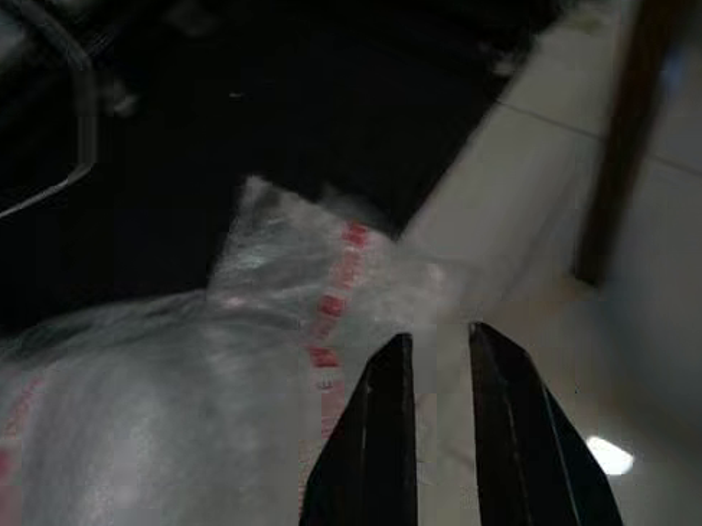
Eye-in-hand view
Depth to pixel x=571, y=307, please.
About 845 mm

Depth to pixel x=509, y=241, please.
About 909 mm

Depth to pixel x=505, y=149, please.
About 978 mm

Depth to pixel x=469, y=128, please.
About 997 mm

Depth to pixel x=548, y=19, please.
About 1071 mm

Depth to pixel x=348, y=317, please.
About 879 mm

